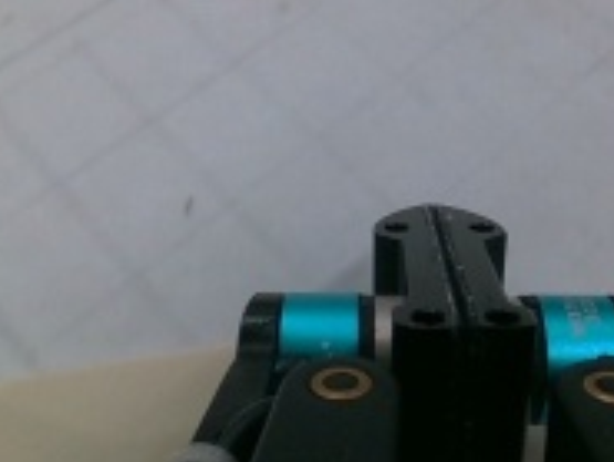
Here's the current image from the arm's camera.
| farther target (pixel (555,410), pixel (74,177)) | pixel (74,177) |
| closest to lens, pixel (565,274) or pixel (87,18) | pixel (565,274) |
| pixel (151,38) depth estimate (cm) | 14 |
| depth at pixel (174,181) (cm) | 13 |
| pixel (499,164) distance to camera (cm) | 12 |
